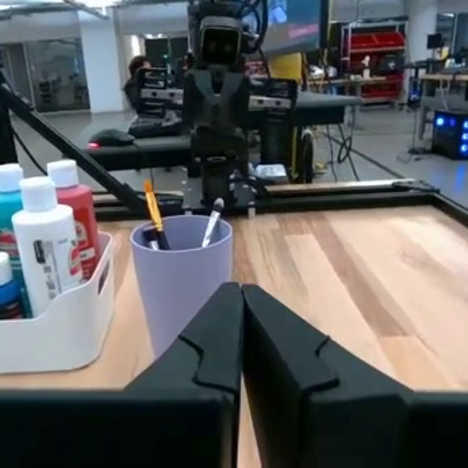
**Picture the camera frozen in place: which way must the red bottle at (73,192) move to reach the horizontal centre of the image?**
Right

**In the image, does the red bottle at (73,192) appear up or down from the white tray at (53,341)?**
Up

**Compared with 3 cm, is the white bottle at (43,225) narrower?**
No

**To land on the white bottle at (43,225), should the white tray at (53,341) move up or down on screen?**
Up

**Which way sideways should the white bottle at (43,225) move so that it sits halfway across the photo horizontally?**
Right

